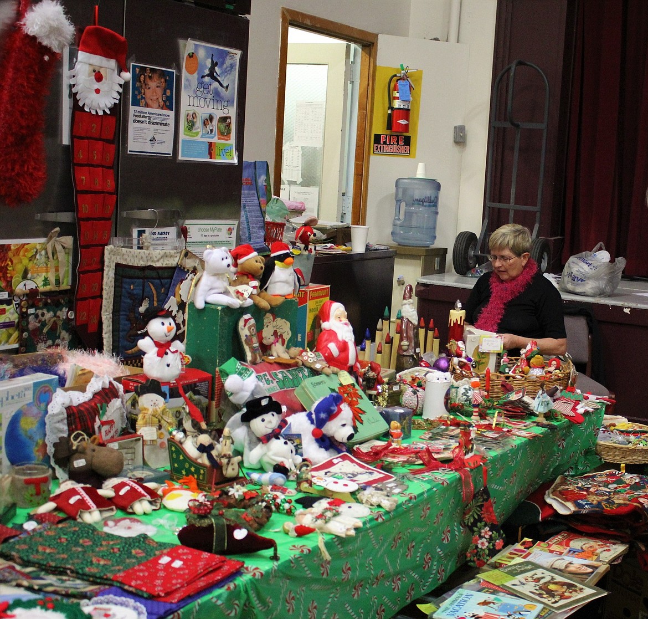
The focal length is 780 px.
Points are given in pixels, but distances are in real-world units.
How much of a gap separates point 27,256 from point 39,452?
0.78 m

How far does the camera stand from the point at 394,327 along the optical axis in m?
2.96

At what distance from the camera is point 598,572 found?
215 cm

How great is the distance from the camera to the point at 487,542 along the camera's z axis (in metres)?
2.17

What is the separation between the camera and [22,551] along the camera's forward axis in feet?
4.42

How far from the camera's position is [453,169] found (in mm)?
5770

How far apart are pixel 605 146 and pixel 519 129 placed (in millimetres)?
624

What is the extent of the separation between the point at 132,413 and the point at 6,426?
0.35 meters

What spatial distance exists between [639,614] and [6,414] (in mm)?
2036

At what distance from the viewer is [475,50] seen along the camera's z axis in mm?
5660

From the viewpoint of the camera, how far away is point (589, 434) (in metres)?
2.86

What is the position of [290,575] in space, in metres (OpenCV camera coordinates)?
(-0.06, 0.50, 1.48)

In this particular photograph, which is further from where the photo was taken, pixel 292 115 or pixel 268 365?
pixel 292 115

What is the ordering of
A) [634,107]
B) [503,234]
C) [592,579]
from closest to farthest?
[592,579] → [503,234] → [634,107]

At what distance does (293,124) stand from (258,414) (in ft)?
14.5

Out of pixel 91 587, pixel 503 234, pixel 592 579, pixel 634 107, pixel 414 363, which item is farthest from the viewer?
pixel 634 107

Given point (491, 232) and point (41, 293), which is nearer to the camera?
point (41, 293)

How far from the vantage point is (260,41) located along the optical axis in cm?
454

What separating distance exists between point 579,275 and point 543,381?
2.22 metres

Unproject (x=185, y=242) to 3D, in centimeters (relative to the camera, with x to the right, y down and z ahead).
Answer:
(-49, -24, 277)

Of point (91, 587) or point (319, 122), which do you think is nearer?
point (91, 587)

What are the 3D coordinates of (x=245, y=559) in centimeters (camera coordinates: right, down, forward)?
(-15, 47, 146)

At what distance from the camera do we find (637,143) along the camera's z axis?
5.32 m
